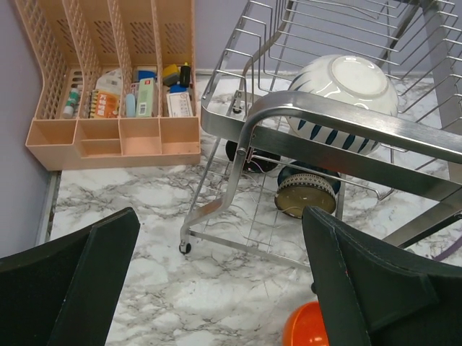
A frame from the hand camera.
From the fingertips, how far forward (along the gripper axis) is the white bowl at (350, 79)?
Estimated 14.2 cm.
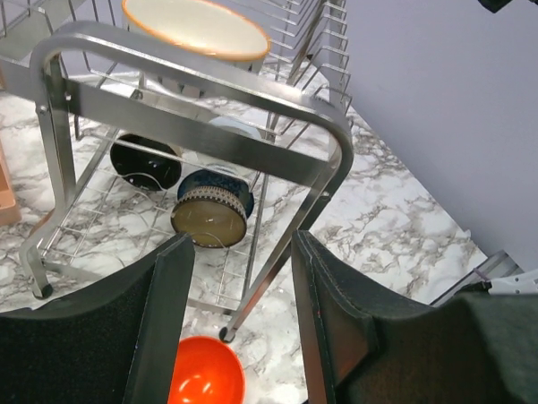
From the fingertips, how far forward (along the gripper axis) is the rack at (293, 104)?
Estimated 8.0 cm.
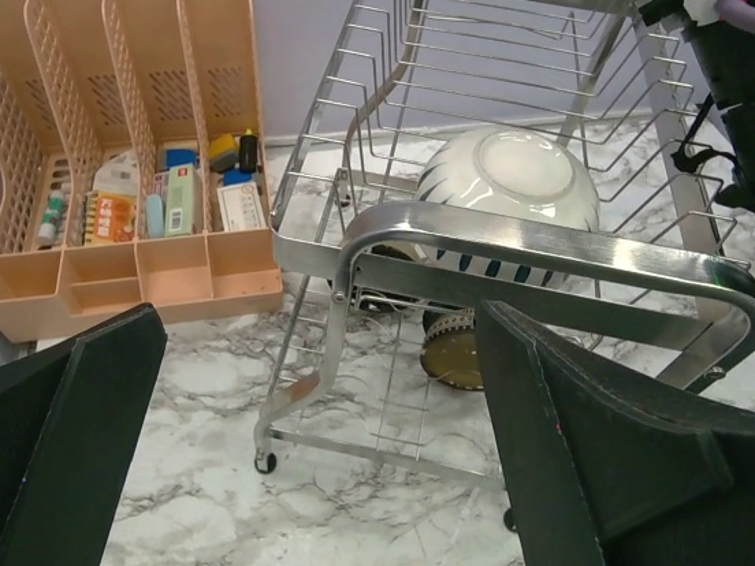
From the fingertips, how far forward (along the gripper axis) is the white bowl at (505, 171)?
Estimated 13.2 cm.
